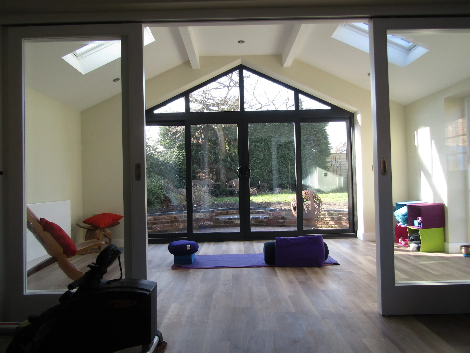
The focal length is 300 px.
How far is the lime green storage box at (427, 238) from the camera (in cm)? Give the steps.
Edges: (408, 234), (444, 234)
Real size ≈ 26.4 cm
Apparent size = 444 - 408 = 36 px
Depth = focal length · real size / apparent size = 300 · 26.4 / 36 = 220.0 cm
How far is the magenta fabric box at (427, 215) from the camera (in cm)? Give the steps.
Edges: (407, 215), (444, 215)
Real size ≈ 27.1 cm
Apparent size = 444 - 407 = 37 px
Depth = focal length · real size / apparent size = 300 · 27.1 / 37 = 219.7 cm
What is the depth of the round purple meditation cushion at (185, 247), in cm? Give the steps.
Edges: (168, 247), (198, 247)
Real size ≈ 35.9 cm
Apparent size = 198 - 168 = 30 px
Depth = focal length · real size / apparent size = 300 · 35.9 / 30 = 359.0 cm
